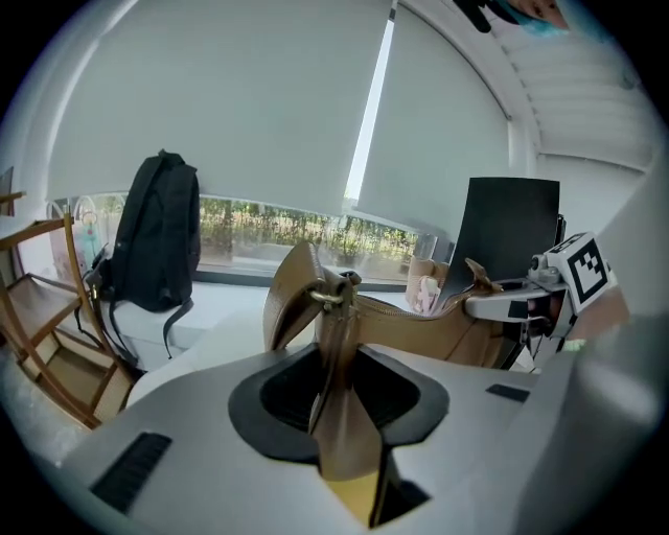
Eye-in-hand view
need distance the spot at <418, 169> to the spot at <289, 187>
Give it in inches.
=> around 24.4in
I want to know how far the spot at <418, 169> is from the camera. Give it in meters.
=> around 0.649m
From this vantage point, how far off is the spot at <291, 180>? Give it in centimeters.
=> around 53.0cm
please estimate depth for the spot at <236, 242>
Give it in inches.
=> around 26.2in
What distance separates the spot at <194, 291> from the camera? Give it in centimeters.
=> around 48.9cm
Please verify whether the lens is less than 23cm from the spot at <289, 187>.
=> no
